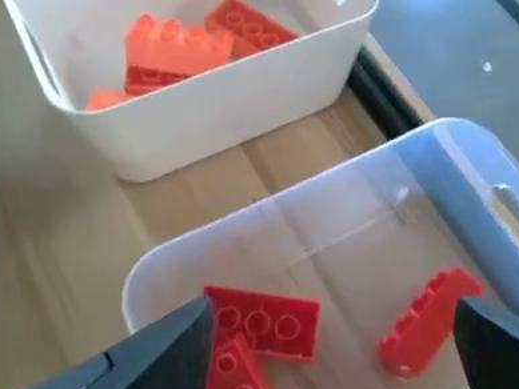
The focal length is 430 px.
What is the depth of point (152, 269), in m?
0.188
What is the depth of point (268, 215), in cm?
21.2
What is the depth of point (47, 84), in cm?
21.4
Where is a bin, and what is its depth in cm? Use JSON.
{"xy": [432, 205], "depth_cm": 29.4}
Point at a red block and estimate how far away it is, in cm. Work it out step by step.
Position in the image: (410, 347)
Endpoints: (390, 371), (467, 274)
Size in pixels = √((467 - 390)² + (371 - 274)²) = 124 px
Actual size ≈ 6.8 cm
Depth = focal length × actual size / size in pixels = 430 × 6.8 / 124 = 23.6 cm
